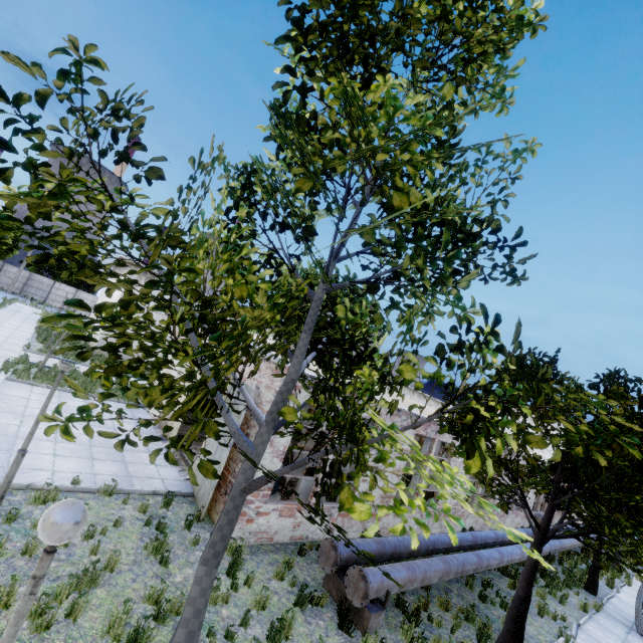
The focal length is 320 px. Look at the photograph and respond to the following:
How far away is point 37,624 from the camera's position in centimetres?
500

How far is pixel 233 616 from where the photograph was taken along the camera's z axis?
21.4 ft

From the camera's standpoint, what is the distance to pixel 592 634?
11.5 m

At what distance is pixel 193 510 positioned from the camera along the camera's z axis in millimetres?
9641

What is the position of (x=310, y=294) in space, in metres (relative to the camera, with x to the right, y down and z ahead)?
(-0.16, -0.40, 4.79)

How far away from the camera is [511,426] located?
3.34 m

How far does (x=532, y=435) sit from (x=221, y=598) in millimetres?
7510

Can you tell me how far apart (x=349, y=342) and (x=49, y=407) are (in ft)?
45.7

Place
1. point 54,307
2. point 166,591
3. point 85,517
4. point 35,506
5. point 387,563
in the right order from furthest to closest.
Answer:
point 54,307 > point 387,563 > point 35,506 > point 166,591 > point 85,517

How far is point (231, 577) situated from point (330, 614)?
8.15 ft

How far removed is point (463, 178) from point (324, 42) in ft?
8.54

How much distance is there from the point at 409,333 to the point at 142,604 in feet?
23.7

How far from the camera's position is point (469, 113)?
255 cm

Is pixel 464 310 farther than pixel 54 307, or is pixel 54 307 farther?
pixel 54 307

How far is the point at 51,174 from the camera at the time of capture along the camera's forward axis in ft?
6.65

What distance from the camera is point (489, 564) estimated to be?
11328 millimetres

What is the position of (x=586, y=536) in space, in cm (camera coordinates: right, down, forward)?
(689, 558, 837)

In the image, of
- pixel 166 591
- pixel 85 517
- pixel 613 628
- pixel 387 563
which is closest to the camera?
pixel 85 517

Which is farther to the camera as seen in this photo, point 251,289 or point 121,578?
point 121,578

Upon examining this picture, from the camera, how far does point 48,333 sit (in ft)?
89.4

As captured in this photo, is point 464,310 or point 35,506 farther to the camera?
point 35,506

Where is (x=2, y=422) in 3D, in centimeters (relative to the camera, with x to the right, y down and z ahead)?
(-1039, 329, 1047)

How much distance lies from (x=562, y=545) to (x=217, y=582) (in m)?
20.0
